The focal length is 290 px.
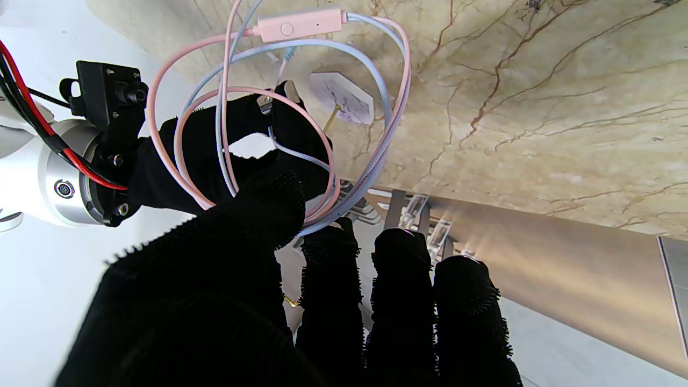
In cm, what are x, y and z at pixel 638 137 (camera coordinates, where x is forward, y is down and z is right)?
(21.6, -4.9, 22.7)

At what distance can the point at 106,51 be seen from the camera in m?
1.242

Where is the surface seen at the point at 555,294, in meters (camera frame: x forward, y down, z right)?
(0.401, 0.124, 0.302)

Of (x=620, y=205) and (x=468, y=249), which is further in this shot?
(x=468, y=249)

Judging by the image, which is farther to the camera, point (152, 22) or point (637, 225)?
point (152, 22)

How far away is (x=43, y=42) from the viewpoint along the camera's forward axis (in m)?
1.147

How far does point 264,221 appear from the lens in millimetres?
73

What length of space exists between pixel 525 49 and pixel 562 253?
338 millimetres

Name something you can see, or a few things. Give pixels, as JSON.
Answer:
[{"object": "cable", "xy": [387, 135]}]

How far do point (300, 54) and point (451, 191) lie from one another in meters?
0.344

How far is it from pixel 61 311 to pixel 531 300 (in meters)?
1.569

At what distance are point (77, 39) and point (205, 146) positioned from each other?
5.043 feet

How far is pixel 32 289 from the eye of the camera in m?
1.023

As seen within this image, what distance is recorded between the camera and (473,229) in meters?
0.534

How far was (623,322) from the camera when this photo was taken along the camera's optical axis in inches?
13.41

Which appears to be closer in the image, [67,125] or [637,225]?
[67,125]

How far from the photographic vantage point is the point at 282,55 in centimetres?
37.4

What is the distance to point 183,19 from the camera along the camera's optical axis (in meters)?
0.423
